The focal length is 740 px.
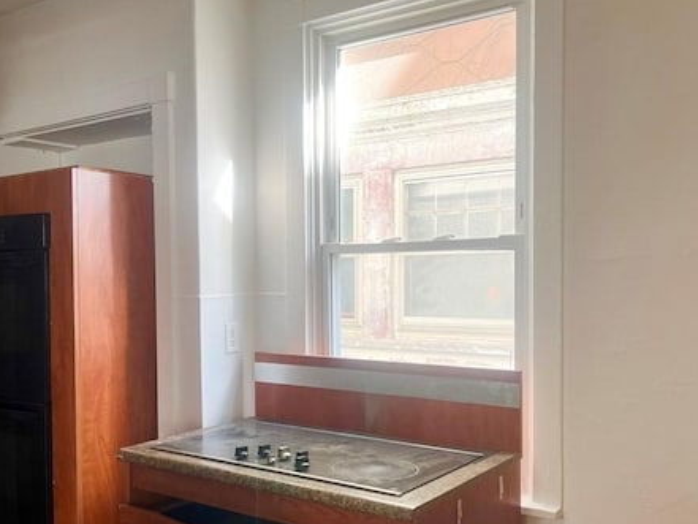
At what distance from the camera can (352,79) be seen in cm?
259

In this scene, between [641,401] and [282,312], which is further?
[282,312]

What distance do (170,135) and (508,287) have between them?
124 centimetres

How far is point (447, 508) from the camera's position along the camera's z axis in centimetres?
173

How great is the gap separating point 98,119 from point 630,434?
2.11 metres

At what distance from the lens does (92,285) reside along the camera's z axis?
7.76 ft

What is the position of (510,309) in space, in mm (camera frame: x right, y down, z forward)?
(480, 143, 2244)

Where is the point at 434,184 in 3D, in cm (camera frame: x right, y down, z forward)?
(27, -24, 239)

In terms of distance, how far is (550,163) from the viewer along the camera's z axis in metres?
2.10

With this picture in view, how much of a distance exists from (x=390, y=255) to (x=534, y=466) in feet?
2.61

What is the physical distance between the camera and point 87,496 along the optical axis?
2319 millimetres

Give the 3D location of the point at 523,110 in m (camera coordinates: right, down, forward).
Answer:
(0.50, -0.44, 2.21)

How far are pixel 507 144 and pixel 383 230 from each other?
0.49m

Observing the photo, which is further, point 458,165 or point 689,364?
point 458,165

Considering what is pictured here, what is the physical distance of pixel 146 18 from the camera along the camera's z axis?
8.58ft

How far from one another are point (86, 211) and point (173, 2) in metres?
0.79

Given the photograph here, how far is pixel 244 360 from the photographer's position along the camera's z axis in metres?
2.62

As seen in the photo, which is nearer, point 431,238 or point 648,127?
point 648,127

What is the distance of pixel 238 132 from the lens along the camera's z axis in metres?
2.63

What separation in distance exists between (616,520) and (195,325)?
4.60 ft

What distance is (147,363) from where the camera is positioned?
2.55 metres
